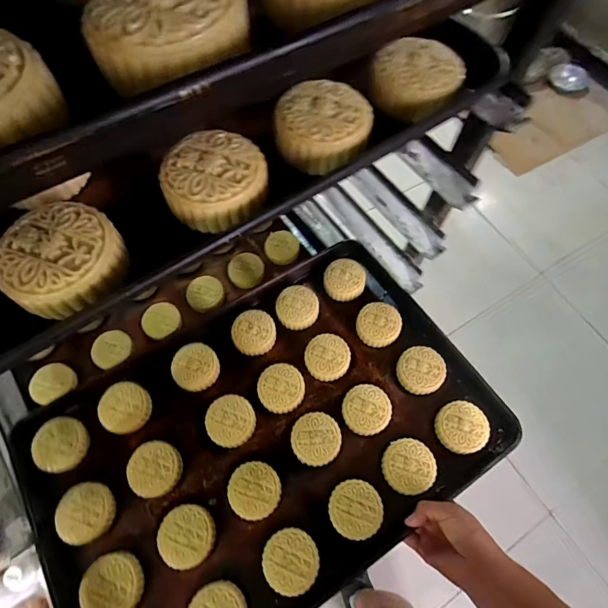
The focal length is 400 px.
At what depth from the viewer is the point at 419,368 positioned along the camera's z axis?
22.60 inches

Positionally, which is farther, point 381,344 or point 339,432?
point 381,344

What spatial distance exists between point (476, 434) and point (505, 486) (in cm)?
94.8

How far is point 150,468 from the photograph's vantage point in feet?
1.693

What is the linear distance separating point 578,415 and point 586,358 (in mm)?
306

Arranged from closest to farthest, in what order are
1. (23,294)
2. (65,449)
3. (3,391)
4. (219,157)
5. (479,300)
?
(23,294)
(219,157)
(65,449)
(3,391)
(479,300)

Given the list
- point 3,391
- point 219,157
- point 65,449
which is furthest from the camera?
point 3,391

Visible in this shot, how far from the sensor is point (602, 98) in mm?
1837

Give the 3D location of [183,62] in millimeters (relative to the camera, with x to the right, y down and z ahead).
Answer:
(-48, -96, 157)

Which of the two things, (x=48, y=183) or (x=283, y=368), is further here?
(x=283, y=368)

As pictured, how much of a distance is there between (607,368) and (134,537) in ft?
5.637

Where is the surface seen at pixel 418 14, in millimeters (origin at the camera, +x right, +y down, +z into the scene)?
(55, -138, 189)

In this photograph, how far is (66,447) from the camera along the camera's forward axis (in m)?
0.526

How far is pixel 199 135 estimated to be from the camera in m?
0.260

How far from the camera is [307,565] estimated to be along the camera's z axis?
464 millimetres

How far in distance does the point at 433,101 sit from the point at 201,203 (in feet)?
0.617

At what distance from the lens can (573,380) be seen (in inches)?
64.46

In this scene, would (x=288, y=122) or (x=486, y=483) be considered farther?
(x=486, y=483)

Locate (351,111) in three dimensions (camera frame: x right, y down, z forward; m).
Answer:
(0.033, -0.131, 0.270)

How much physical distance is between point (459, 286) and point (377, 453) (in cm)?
134.1

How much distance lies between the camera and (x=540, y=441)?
143.5 cm

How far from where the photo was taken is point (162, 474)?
514 mm

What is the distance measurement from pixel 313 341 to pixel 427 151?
1.000ft
